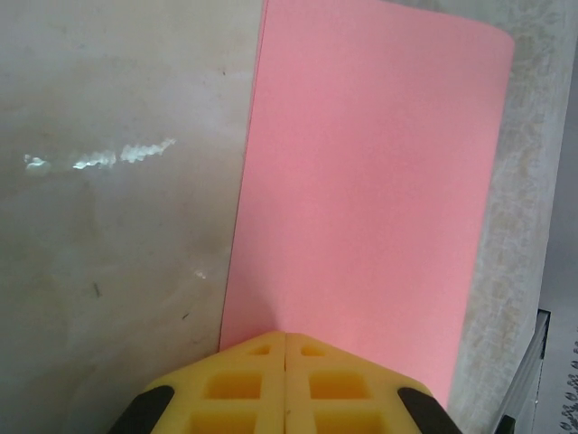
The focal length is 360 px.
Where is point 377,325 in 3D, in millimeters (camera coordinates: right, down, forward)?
(36, 40, 134)

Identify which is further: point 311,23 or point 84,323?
point 311,23

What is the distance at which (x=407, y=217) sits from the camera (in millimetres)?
137

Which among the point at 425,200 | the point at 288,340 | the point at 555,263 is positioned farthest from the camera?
the point at 555,263

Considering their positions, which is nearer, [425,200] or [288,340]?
[288,340]

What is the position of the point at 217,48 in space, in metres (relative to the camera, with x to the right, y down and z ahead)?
(-0.013, -0.034, 0.070)

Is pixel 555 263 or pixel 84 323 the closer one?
pixel 84 323

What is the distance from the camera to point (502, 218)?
0.248m

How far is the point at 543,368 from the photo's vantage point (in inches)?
22.34

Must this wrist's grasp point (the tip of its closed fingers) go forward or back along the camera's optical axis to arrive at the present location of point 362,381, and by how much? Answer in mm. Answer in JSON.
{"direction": "back", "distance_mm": 25}

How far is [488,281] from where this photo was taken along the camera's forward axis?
248 millimetres

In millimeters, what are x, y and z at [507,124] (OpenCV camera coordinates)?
(140, -60, 221)

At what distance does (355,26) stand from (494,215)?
0.188 m

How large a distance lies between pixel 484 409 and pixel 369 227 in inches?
11.44

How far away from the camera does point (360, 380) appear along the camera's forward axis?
6.9 centimetres

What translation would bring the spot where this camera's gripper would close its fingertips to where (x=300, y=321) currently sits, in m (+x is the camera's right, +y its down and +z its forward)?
(0.004, -0.006, 0.006)

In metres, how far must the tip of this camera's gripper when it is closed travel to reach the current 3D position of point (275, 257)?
0.026

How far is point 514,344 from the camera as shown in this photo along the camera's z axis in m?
0.362

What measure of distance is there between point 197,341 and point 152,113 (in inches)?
1.90

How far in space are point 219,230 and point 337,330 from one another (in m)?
0.058

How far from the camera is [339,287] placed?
0.110 m

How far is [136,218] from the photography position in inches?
2.52

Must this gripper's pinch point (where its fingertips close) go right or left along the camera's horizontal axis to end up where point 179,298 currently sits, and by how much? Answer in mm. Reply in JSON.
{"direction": "left", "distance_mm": 22}

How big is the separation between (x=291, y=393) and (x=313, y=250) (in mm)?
43

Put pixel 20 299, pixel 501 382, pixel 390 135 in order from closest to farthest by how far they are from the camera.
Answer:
pixel 20 299 → pixel 390 135 → pixel 501 382

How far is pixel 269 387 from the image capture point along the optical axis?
6.4 cm
